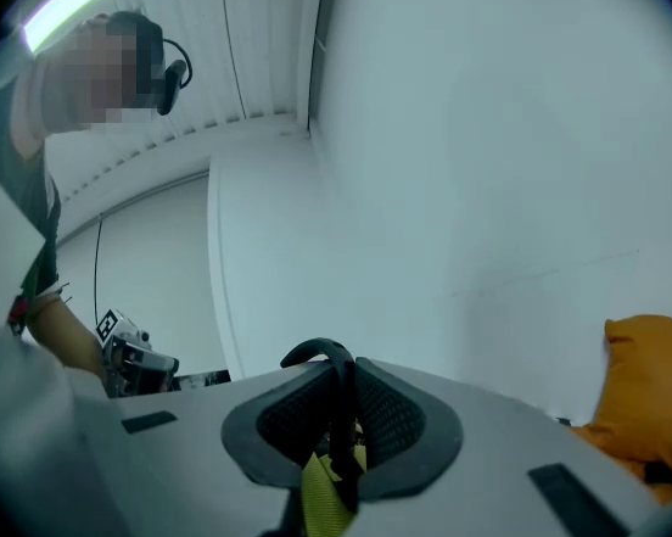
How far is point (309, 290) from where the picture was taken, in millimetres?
1324 mm
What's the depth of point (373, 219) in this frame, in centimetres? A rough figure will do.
89 cm
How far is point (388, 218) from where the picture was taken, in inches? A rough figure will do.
30 in
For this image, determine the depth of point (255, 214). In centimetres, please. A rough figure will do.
138 cm
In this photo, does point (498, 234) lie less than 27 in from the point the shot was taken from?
yes
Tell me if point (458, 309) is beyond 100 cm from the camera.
no
